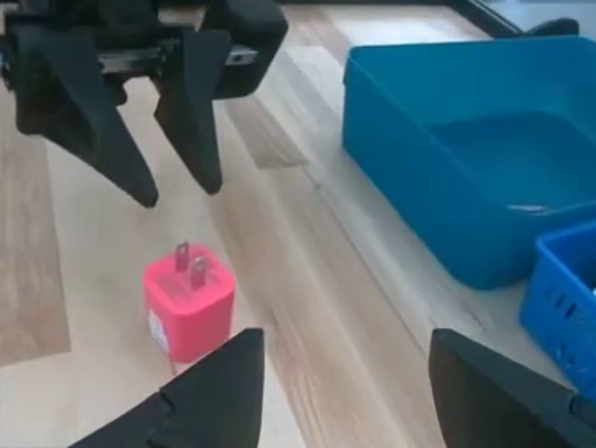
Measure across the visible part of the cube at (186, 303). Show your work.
True span: about 4.3 cm
Edge pixels: (151, 325), (233, 275)
Span in the image = sqrt((233 - 151)^2 + (325 - 275)^2) = 96 px
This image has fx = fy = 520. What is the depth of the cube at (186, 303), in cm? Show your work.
Depth = focal length * true span / span in the image = 520 * 4.3 / 96 = 23.3 cm
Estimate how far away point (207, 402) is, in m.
0.071
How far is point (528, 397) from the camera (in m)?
0.073
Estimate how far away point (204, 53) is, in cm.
25.4
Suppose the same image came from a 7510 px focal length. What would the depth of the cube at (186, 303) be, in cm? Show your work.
Depth = focal length * true span / span in the image = 7510 * 4.3 / 96 = 336.4 cm
